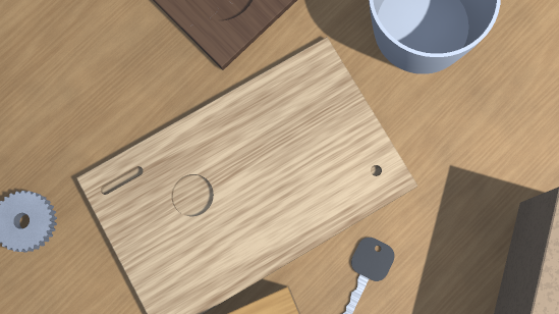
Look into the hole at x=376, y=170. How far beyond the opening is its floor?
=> 7mm.
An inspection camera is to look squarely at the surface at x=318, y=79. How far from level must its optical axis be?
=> 90°.
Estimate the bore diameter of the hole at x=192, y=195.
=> 26mm.
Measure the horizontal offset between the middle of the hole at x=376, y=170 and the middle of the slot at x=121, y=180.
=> 160mm.
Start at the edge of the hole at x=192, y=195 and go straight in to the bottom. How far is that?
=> 5mm.
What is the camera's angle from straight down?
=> 9°.
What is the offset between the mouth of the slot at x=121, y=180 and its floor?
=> 6mm.
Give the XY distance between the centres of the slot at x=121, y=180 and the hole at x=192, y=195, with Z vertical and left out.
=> 46mm.
